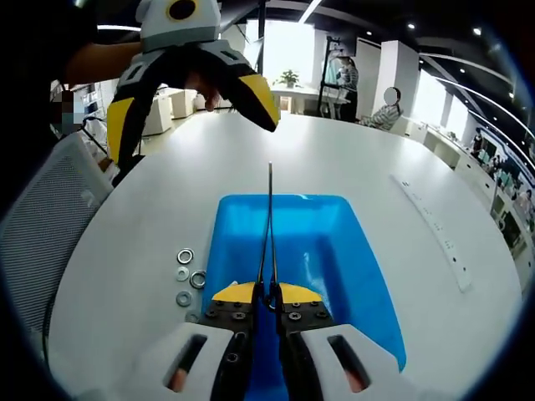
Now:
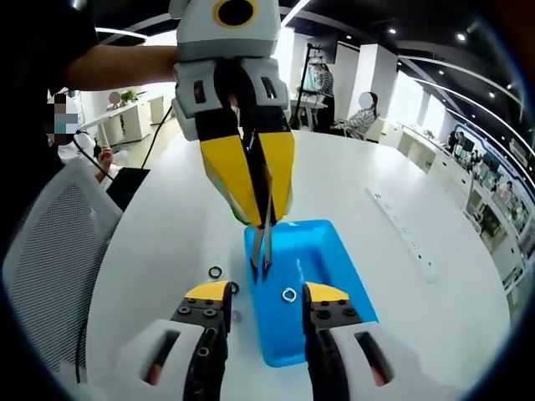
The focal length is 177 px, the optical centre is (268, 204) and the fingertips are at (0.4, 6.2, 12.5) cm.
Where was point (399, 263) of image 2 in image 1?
[431, 264]
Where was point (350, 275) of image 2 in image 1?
[368, 267]
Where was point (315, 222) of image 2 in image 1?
[329, 199]
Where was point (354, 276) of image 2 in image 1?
[374, 269]
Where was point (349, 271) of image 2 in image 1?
[368, 263]
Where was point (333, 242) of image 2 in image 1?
[349, 226]
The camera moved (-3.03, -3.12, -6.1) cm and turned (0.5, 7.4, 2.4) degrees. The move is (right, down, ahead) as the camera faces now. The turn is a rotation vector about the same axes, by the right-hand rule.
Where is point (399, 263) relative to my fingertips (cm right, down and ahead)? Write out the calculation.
In image 1: (431, 264)
Lens distortion: too large to triangulate
Depth by eye ~ 24.6 cm
Right of the camera ~ 23.9 cm
Down from the camera ~ 10.9 cm
From the fingertips = (right, down, depth) - fingertips = (23.9, 10.9, 24.6) - (0.4, 6.2, 12.5) = (23.5, 4.7, 12.1) cm
Between the fingers? no
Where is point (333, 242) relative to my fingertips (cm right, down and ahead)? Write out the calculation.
In image 1: (349, 226)
Lens distortion: too large to triangulate
Depth by eye ~ 22.4 cm
Right of the camera ~ 8.8 cm
Down from the camera ~ 5.2 cm
From the fingertips = (right, down, depth) - fingertips = (8.8, 5.2, 22.4) - (0.4, 6.2, 12.5) = (8.4, -1.0, 9.9) cm
Between the fingers? no
